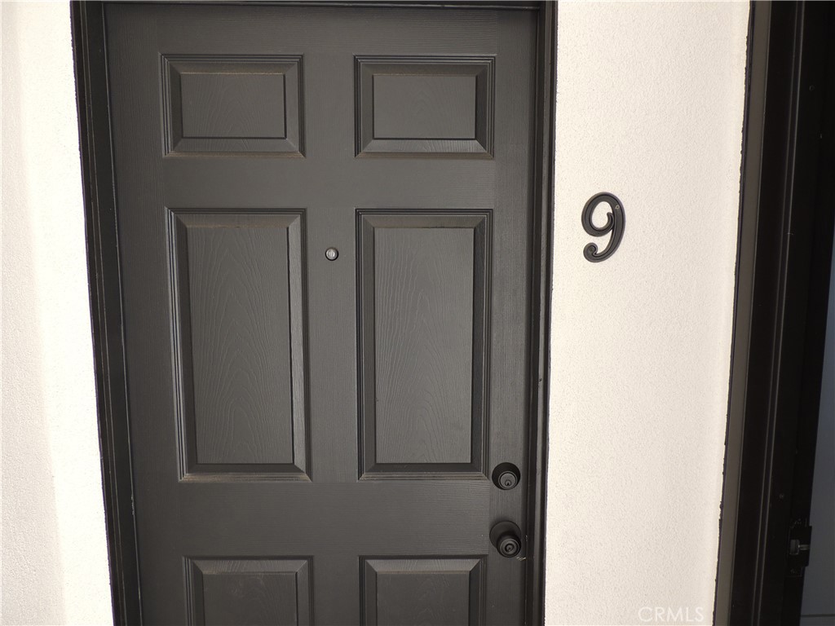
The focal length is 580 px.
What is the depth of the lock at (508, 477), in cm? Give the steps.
Edge pixels: (491, 476), (520, 476)
Actual span ≈ 6.6 cm
Span in pixels = 520 - 491 = 29 px
Distance from the camera = focal length · actual span / span in pixels = 580 · 6.6 / 29 = 132.0 cm
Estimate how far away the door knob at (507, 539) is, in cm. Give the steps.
Edge pixels: (506, 520), (506, 558)
Actual span ≈ 8.3 cm
Span in pixels = 558 - 520 = 38 px
Distance from the camera = focal length · actual span / span in pixels = 580 · 8.3 / 38 = 126.7 cm
